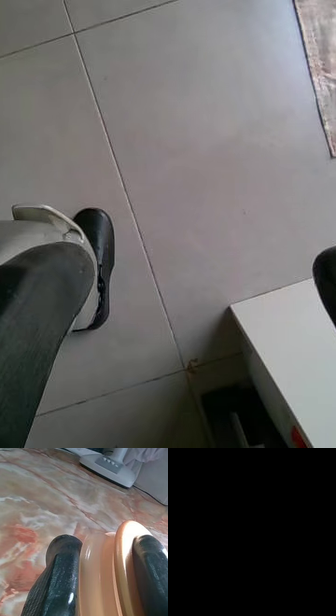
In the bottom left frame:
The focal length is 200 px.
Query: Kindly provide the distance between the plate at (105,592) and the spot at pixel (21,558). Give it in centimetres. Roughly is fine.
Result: 19cm.
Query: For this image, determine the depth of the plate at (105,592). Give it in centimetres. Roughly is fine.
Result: 8cm.
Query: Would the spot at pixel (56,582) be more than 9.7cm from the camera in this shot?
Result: No.
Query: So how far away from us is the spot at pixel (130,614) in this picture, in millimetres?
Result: 68mm.
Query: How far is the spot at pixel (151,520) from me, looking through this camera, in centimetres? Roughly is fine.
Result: 57cm.
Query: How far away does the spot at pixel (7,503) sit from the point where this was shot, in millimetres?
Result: 332mm.
